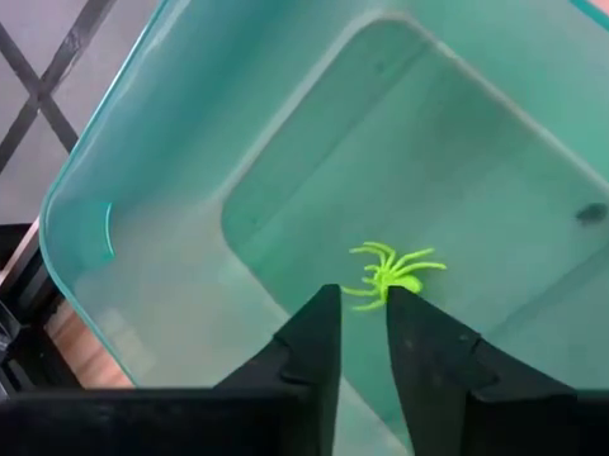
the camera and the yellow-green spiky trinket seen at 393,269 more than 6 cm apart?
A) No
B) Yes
B

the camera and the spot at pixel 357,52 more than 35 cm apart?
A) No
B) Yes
A

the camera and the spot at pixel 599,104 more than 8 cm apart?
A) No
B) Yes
B

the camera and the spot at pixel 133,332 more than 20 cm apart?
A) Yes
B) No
B

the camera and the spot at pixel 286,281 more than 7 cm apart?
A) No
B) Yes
B

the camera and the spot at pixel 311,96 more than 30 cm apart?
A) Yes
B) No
B

